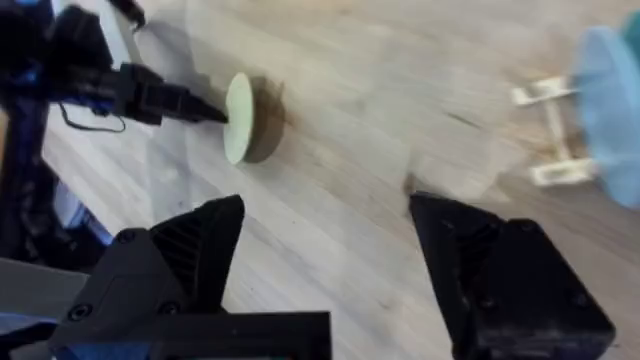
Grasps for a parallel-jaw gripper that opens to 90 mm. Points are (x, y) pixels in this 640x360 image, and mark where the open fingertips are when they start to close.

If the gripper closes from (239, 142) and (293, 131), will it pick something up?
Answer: No

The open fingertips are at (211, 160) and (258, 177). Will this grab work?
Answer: No

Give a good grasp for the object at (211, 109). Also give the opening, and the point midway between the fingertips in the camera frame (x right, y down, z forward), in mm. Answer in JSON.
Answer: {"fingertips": [[219, 125], [268, 112]], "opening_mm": 90, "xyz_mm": [-108, -74, 486]}

